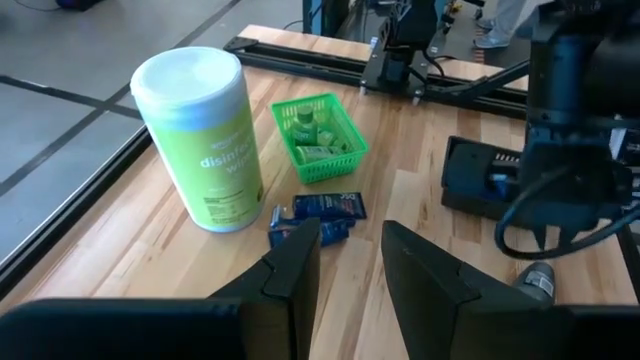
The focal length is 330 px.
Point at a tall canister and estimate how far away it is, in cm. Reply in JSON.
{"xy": [187, 83], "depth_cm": 29.9}
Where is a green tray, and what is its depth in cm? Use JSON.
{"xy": [332, 118], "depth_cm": 56.2}
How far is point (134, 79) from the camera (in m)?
0.303
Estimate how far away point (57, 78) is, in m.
2.188
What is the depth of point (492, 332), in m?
0.049
